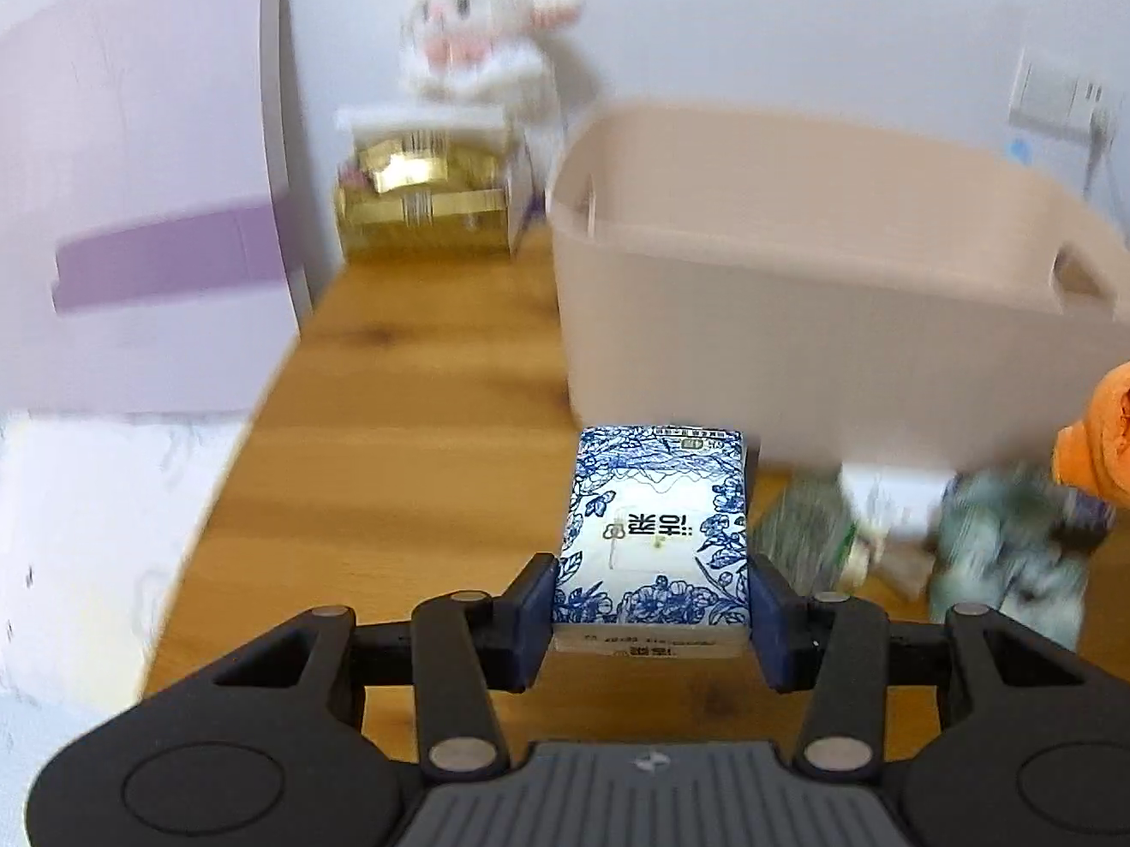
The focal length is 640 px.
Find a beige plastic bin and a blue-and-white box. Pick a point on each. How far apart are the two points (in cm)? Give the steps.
Beige plastic bin: pixel (829, 290), depth ≈ 20.9 cm
Blue-and-white box: pixel (653, 550), depth ≈ 14.7 cm
Offset across the image ≈ 9.5 cm
Depth offset = 20.9 - 14.7 = 6.2 cm
Total distance = sqrt(offset across the image^2 + depth offset^2) = sqrt(9.5^2 + 6.2^2) = 11.3 cm
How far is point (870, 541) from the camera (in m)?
0.250
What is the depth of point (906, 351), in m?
0.225
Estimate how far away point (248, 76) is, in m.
0.439
